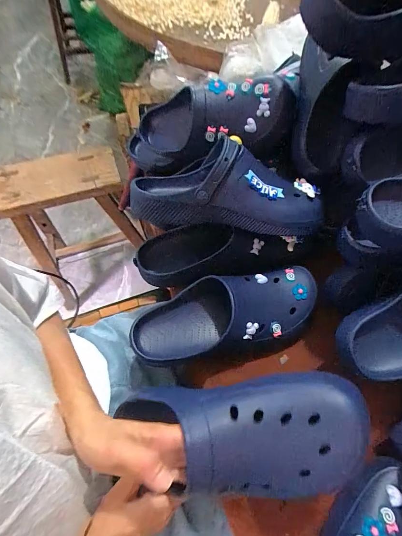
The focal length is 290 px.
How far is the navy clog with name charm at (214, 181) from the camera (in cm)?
41.0
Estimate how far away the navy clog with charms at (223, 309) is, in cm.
43.3
